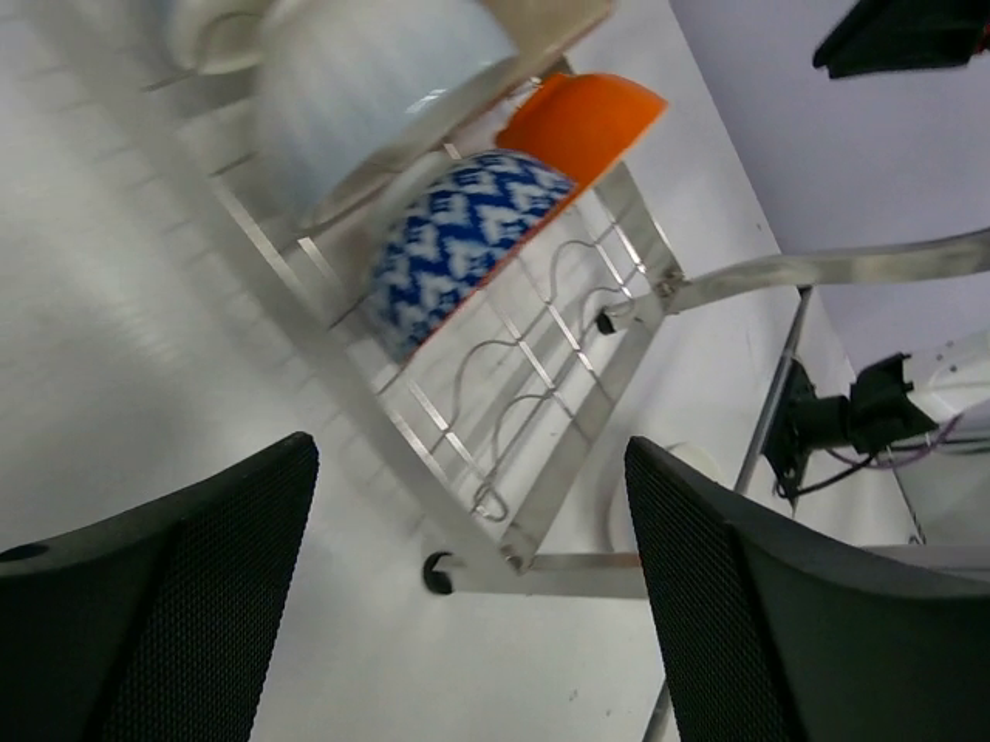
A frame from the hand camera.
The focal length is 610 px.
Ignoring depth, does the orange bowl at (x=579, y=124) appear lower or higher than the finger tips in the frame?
higher
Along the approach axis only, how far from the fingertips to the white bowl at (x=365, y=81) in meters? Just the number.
0.117
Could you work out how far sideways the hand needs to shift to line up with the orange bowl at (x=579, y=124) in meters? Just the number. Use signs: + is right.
0.047
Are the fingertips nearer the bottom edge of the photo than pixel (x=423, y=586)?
no
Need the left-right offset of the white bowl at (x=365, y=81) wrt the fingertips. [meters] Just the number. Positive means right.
-0.037
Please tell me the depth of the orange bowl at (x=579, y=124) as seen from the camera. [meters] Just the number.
0.308
